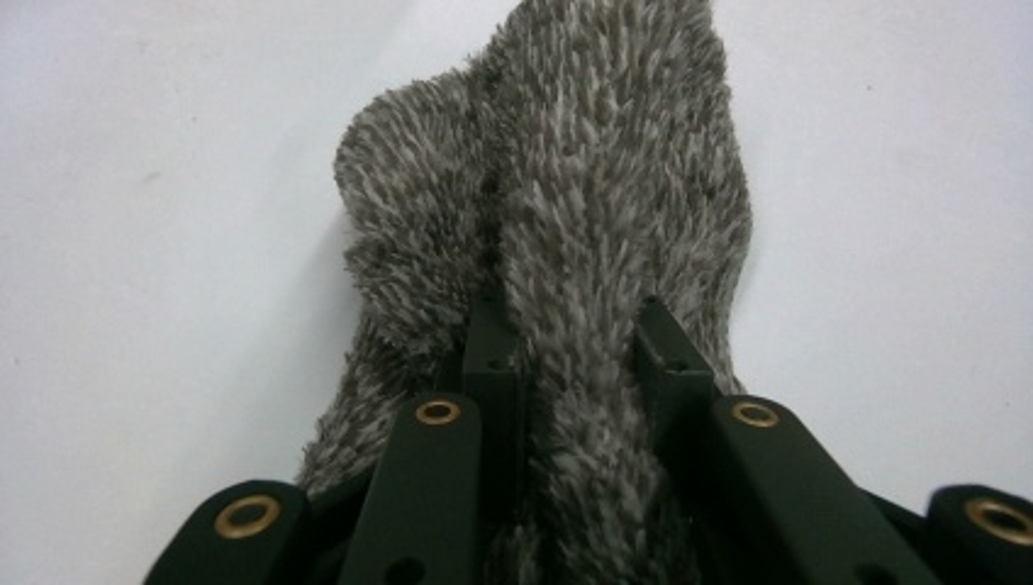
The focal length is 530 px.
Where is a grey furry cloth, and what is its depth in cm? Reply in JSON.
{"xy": [544, 181], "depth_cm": 8.3}
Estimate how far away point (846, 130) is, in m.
0.159
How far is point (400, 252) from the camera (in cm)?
9.4
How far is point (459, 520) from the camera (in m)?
0.052
